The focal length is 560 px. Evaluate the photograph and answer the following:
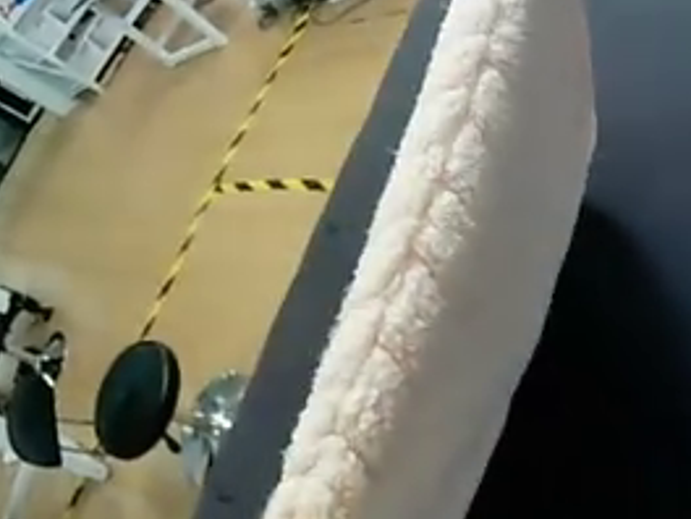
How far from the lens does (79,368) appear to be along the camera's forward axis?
2.089 metres

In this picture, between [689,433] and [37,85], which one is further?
[37,85]

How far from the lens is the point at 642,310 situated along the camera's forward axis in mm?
349

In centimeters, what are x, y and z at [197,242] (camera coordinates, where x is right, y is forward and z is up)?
(-54.4, 202.7, 7.4)

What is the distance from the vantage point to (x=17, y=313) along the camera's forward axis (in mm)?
2361

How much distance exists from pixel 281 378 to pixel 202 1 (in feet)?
11.781

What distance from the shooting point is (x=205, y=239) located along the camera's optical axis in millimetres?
2011

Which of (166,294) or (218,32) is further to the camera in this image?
(218,32)

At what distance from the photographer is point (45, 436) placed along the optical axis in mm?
1085

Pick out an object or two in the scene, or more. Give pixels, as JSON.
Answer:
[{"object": "towel", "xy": [446, 252]}]

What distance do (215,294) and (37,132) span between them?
3.487m

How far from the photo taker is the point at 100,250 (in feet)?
8.060

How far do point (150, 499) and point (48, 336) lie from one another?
1.276 meters

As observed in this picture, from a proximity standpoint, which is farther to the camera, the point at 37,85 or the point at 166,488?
the point at 37,85

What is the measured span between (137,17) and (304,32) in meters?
2.155

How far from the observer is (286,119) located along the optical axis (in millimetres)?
2106

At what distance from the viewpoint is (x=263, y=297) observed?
1689mm

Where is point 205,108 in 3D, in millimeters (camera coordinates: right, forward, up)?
(-629, 2528, 739)
